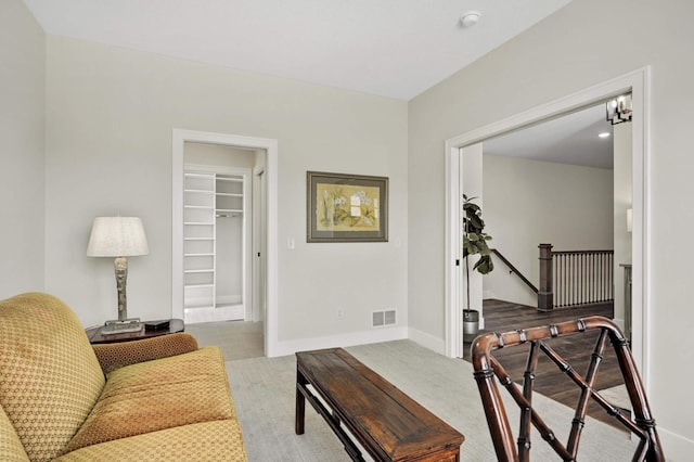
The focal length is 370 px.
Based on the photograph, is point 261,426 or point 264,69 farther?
point 264,69

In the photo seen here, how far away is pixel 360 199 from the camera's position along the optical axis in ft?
13.2

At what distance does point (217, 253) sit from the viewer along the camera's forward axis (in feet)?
19.8

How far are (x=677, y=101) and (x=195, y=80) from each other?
3.47 m

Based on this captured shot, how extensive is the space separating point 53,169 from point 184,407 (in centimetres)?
250

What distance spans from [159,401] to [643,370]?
2484 mm

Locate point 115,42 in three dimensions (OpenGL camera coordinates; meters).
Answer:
(-1.89, 1.54, -3.03)

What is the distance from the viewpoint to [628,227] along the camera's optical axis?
15.1 feet

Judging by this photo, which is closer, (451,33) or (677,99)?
(677,99)

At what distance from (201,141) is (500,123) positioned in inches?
102

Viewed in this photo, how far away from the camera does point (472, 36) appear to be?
2881mm

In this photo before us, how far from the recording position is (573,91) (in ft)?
8.11

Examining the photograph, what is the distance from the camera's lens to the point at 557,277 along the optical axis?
6.35 m

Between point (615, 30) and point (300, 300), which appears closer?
point (615, 30)

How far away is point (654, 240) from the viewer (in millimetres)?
2057

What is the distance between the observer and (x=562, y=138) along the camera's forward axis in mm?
5793

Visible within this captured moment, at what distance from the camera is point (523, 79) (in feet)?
9.29

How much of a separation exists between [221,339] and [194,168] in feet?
7.34

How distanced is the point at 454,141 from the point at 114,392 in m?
3.21

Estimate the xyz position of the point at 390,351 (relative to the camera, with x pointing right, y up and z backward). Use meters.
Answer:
(0.44, -1.22, -3.74)

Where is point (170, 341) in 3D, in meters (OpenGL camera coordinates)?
(-0.98, -0.61, -2.07)

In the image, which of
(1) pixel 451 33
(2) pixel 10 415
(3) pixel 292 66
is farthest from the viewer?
(3) pixel 292 66

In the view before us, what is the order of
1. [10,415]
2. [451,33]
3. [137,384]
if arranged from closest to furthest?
[10,415], [137,384], [451,33]
